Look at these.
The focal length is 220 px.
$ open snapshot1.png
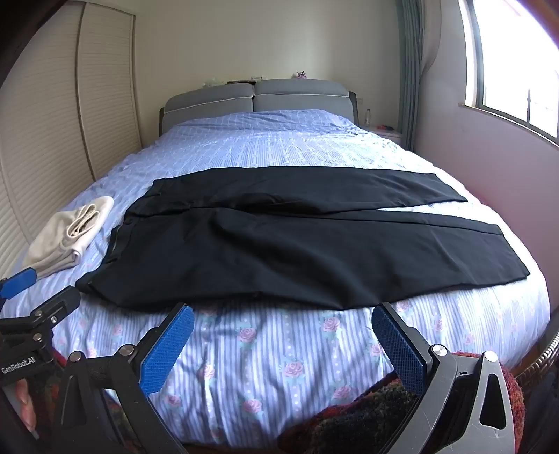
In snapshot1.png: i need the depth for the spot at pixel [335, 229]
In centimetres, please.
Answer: 39.0
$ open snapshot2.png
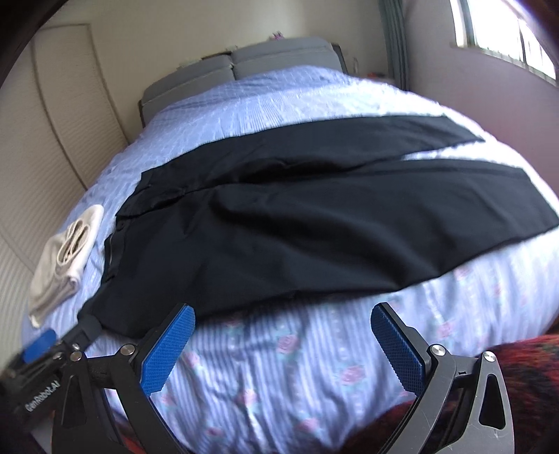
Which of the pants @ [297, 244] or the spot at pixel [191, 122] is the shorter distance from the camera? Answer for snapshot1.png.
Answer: pants @ [297, 244]
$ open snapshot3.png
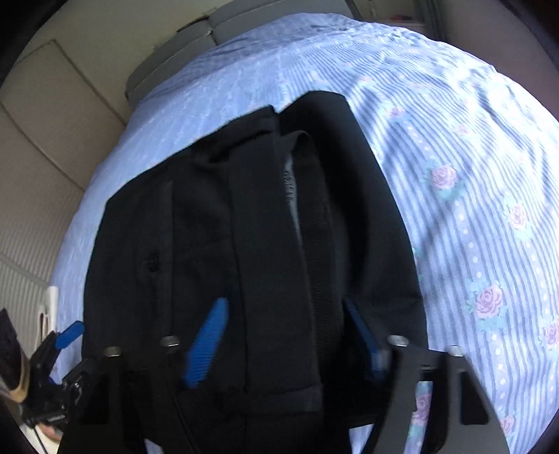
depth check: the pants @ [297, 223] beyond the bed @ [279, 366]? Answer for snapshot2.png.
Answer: Yep.
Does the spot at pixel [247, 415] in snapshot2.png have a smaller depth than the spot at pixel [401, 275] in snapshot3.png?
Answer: Nope.
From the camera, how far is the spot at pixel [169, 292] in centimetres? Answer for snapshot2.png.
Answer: 22.8
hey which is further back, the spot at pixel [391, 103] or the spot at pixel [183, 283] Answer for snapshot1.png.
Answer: spot at pixel [391, 103]
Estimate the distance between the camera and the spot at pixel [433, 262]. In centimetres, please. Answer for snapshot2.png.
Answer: 20.6
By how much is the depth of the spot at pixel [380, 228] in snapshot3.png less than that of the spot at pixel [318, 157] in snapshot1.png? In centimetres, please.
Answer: 56.7
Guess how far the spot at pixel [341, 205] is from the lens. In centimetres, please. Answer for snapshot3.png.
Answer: 12.2
